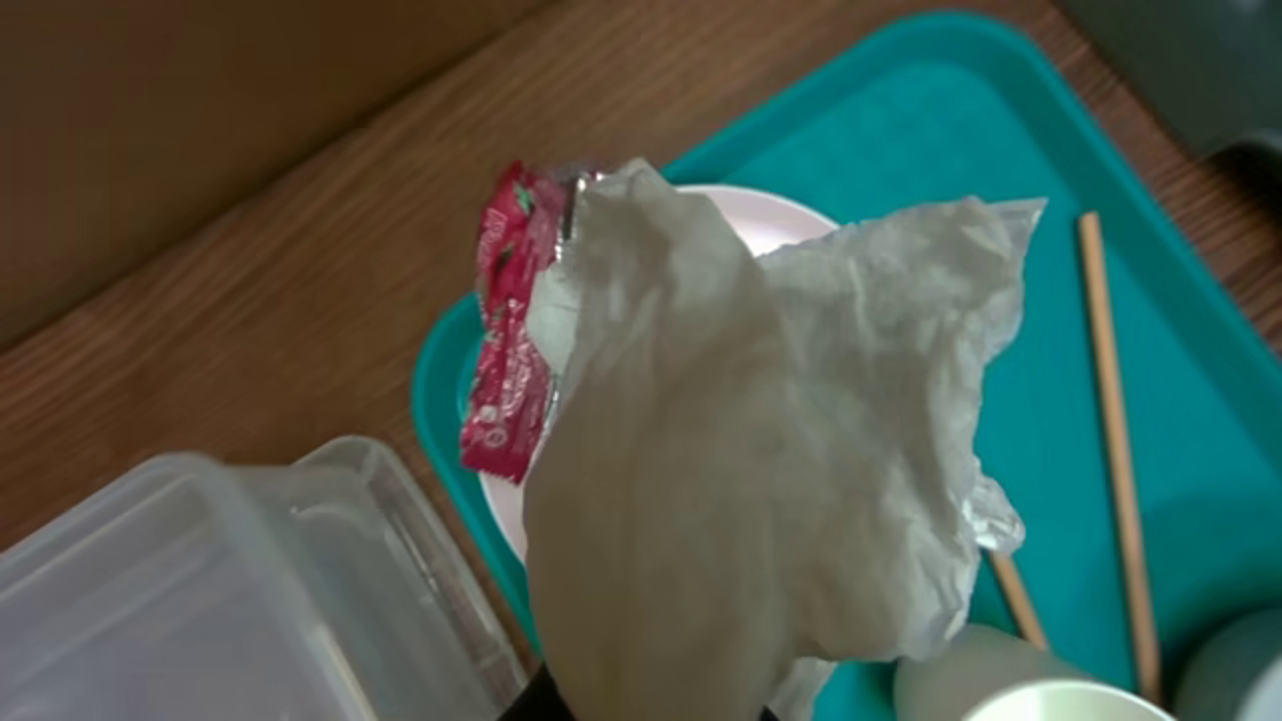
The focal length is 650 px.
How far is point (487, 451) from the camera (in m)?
0.24
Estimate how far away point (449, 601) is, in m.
0.28
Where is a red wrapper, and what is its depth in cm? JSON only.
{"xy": [505, 419], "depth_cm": 24.4}
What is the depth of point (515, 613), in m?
0.27
